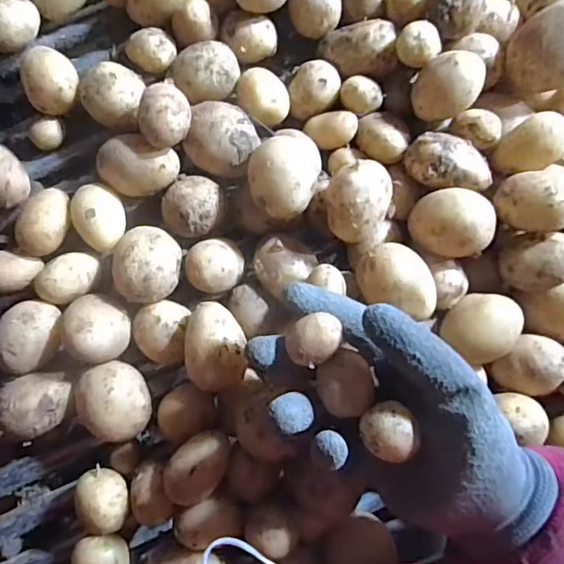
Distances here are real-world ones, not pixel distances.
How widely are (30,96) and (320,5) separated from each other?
22.9 centimetres

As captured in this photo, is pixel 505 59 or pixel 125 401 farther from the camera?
pixel 505 59

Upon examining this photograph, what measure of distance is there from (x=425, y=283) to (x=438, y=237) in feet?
0.11

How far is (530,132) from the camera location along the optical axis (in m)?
0.36

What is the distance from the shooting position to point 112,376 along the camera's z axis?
1.104 ft

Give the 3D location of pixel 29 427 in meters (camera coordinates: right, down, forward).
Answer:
(-0.173, 0.098, 0.329)

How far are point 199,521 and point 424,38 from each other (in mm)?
365

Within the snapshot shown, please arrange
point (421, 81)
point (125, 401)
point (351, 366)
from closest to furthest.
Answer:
point (351, 366), point (125, 401), point (421, 81)

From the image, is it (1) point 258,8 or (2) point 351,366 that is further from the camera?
(1) point 258,8

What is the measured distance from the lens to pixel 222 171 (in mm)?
369

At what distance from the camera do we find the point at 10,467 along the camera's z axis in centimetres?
36.0

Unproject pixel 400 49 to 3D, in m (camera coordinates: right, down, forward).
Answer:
(0.082, -0.168, 0.375)

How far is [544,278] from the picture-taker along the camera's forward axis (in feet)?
1.18

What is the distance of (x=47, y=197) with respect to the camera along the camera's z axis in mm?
350

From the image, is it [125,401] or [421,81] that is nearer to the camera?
[125,401]

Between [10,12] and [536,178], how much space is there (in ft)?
1.28

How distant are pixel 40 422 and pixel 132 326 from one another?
0.09 m

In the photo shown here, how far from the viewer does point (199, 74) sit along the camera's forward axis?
369mm

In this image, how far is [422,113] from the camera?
1.232 feet

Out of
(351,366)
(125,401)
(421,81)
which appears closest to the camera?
(351,366)

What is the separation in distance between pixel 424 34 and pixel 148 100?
20.0 cm

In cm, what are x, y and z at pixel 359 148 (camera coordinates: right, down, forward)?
(5.5, -10.1, 38.9)

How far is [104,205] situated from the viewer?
1.166 feet
